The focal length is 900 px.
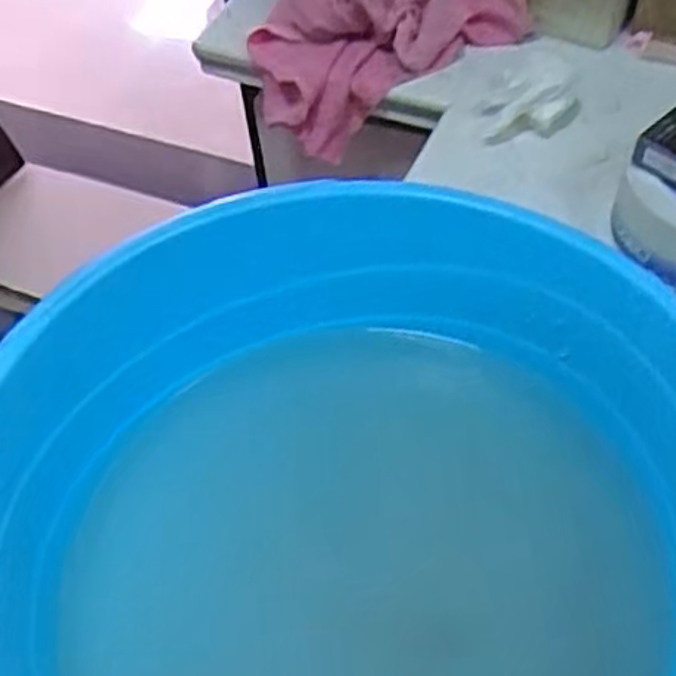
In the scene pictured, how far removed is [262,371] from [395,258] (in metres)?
0.091

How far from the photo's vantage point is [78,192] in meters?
1.845

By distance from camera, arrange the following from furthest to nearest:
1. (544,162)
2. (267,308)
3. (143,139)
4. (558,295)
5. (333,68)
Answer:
1. (143,139)
2. (333,68)
3. (544,162)
4. (267,308)
5. (558,295)

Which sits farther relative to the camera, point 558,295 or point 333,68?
point 333,68

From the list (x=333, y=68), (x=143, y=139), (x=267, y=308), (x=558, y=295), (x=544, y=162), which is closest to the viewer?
(x=558, y=295)

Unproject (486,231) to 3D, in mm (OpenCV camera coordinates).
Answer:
(66, -47, 405)

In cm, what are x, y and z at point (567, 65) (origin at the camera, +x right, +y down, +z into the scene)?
(14.8, -17.6, 59.0)

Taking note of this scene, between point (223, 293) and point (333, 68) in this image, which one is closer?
point (223, 293)

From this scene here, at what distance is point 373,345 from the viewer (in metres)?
0.465

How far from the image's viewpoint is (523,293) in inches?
16.35

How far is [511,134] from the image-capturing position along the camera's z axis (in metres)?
0.602

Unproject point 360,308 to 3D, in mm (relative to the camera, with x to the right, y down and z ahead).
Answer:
(11, -15, 454)

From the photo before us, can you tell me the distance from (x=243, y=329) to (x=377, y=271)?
73mm

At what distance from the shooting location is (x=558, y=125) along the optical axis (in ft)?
1.965

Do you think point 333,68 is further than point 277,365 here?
Yes

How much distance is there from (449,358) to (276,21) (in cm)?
33.6

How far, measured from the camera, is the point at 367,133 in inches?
26.92

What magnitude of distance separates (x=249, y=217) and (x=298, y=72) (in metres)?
0.308

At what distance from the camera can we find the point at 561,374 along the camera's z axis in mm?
420

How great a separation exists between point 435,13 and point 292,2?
103mm

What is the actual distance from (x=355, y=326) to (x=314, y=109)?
28.1 centimetres

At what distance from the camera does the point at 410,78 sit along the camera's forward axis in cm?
67.3

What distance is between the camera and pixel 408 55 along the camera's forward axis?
659 millimetres
